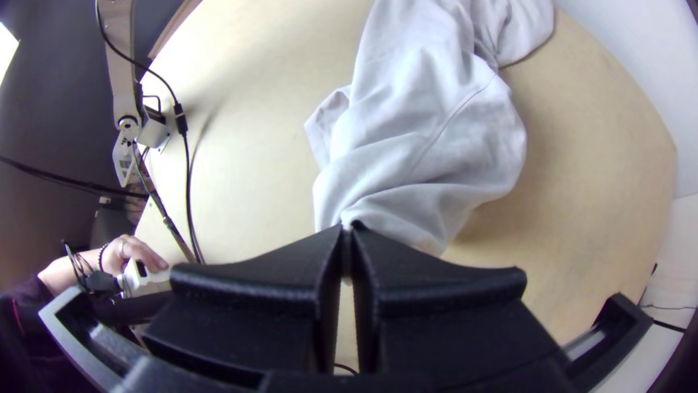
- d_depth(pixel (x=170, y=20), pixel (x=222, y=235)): 0.68 metres
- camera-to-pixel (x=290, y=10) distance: 0.39 metres
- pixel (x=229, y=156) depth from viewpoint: 0.35 metres
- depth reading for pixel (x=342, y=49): 0.34 metres
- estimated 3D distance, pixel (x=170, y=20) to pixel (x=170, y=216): 1.36 metres
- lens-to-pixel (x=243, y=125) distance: 0.36 metres
